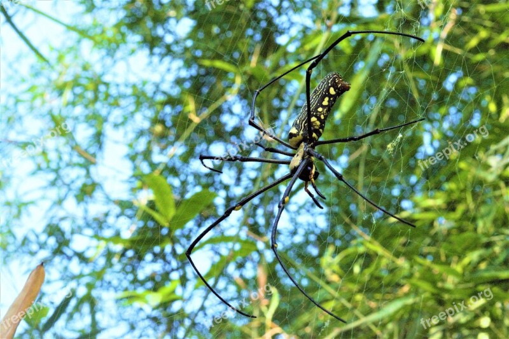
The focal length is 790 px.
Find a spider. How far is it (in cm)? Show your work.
Position in the image: (303, 152)
Edge pixels: (224, 303), (364, 30)
Span in pixels = sqrt((364 - 224)^2 + (303 - 30)^2) = 307 px
True span: about 11.2 cm
Distance = focal length * true span / span in pixels = 790 * 11.2 / 307 = 28.8 cm
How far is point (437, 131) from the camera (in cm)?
38.3
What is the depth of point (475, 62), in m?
0.356
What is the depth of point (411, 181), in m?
0.385
